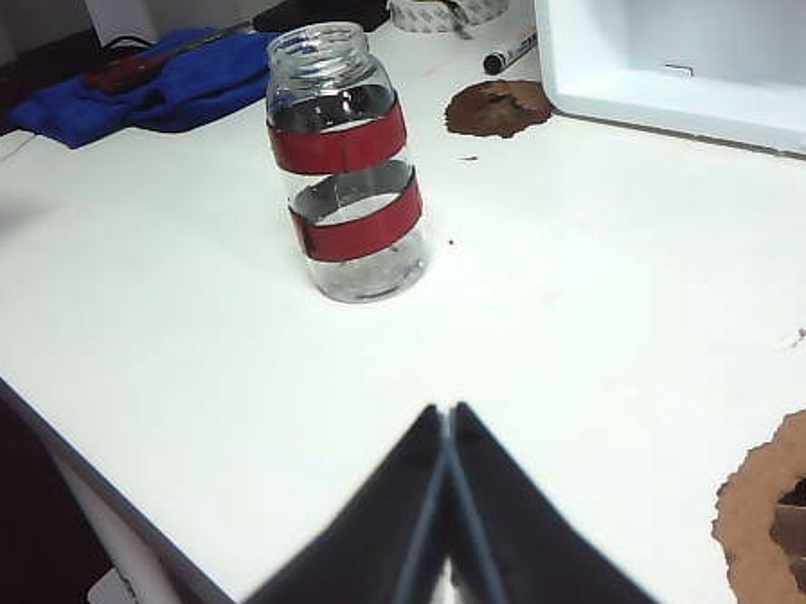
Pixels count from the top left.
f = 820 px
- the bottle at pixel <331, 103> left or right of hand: Left.
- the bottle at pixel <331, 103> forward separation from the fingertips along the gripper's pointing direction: 0.266 m.
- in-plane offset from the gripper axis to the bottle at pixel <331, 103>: Left 0.040 m; down 0.065 m.
